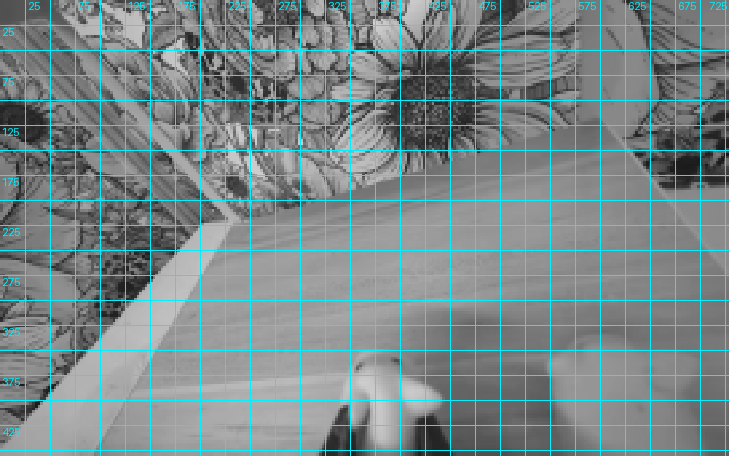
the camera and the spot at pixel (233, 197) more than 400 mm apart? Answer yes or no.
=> Yes.
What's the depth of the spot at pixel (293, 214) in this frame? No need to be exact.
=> 261 mm.
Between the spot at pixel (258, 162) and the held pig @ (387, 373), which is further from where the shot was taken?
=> The spot at pixel (258, 162).
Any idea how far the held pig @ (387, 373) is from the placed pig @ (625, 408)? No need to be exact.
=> 59 mm.
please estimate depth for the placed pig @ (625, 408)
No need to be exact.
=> 70 mm.
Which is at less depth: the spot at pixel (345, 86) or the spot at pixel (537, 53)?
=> The spot at pixel (537, 53).
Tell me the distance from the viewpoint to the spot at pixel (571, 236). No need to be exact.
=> 137 mm.
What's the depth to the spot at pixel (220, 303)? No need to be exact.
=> 217 mm.
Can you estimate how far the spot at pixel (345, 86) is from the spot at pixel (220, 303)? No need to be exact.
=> 301 mm.
